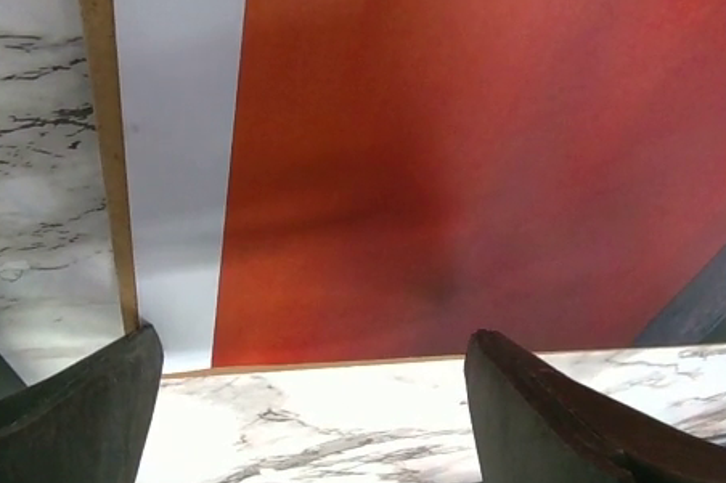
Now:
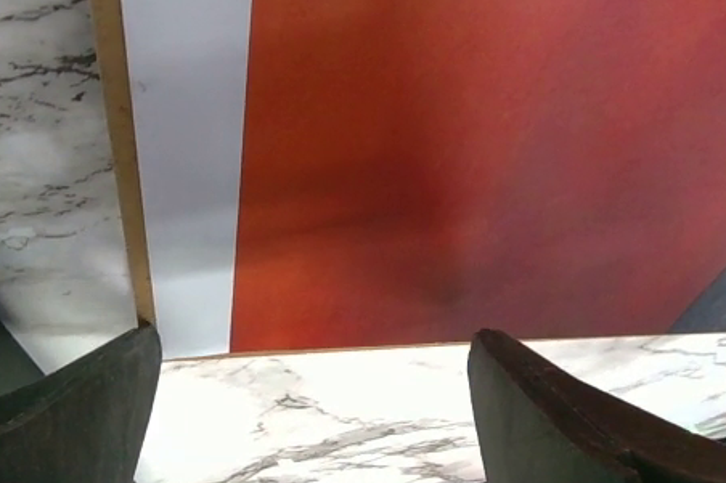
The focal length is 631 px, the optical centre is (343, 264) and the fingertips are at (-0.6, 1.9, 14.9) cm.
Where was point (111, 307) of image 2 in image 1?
[101, 331]
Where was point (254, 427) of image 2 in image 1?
[237, 439]
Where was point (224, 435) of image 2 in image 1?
[207, 447]
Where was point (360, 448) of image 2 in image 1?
[339, 457]
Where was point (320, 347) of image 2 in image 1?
[301, 364]
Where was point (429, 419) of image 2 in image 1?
[406, 429]
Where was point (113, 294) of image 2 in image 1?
[103, 320]
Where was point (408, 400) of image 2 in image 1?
[386, 411]
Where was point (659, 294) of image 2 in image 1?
[622, 312]
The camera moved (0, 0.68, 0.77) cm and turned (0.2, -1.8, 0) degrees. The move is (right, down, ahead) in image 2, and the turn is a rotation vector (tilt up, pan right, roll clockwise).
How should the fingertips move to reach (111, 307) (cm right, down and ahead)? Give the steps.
Match in image 1: (101, 331)
Lens distortion: small
Without the rotation = (101, 331) rotated by (-0.2, 1.8, 0) degrees = (123, 332)
Parallax in y = 332 − 307 = 25 px
Pixels from centre = 332 − 264 = 68 px
Depth = (focal length × move down − pixels from centre × move ahead) / parallax = (631 × 0.68 − 68 × 0.77) / 25 = (429.08 − 52.36) / 25 = 376.72 / 25 = 15.1 cm
Right of the camera = (x − centre x) × depth / focal length = (111 − 343) × 15.1 / 631 = -5.6 cm
Down from the camera = (y − centre y) × depth / focal length = (307 − 264) × 15.1 / 631 = 1.0 cm
From the fingertips = (right, down, depth) − fingertips = (-5.6, 1.0, 15.1) − (-0.6, 1.9, 14.9) = (-5.0, -0.9, 0.2) cm
Is that point where the fingertips would close? maybe
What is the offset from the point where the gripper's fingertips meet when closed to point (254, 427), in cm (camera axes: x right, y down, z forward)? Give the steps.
Match in image 1: (237, 439)
Lens distortion: small
Without the rotation = (237, 439) rotated by (-0.2, 1.8, 0) degrees = (257, 441)
Parallax in y = 441 − 427 = 14 px
Pixels from centre = 441 − 264 = 177 px
Depth = (focal length × move down − pixels from centre × move ahead) / parallax = (631 × 0.68 − 177 × 0.77) / 14 = (429.08 − 136.29) / 14 = 292.79 / 14 = 20.9 cm
Right of the camera = (x − centre x) × depth / focal length = (254 − 343) × 20.9 / 631 = -2.9 cm
Down from the camera = (y − centre y) × depth / focal length = (427 − 264) × 20.9 / 631 = 5.4 cm
From the fingertips = (right, down, depth) − fingertips = (-2.9, 5.4, 20.9) − (-0.6, 1.9, 14.9) = (-2.3, 3.5, 6.0) cm
Is that point where the fingertips would close? no
